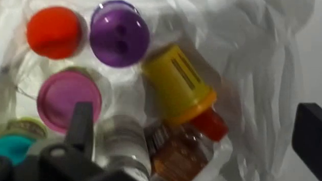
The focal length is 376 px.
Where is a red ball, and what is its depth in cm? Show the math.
Location: (53, 33)
Edges: (55, 6), (55, 59)
Size in the image = 59 - 6 = 53 px
Physical size: about 4.3 cm
Depth = focal length * physical size / size in the image = 376 * 4.3 / 53 = 30.5 cm
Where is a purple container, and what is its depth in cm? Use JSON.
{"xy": [120, 36], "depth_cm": 27.8}
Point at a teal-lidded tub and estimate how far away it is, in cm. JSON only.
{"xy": [11, 149], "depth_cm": 29.8}
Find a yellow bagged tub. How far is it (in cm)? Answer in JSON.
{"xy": [179, 81], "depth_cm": 30.6}
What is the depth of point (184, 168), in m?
0.323
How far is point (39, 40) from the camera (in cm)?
29.9
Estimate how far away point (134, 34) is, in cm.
27.9
